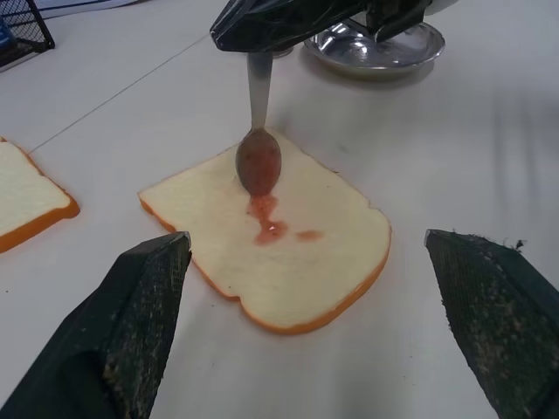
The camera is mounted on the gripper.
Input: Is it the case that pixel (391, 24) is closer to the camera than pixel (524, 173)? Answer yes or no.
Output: yes
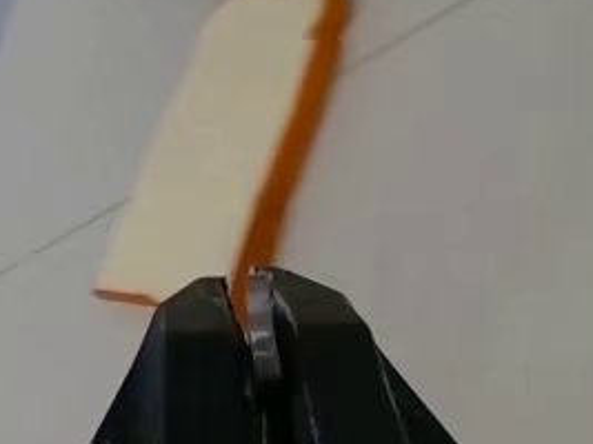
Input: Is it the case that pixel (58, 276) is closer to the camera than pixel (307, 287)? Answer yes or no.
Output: no
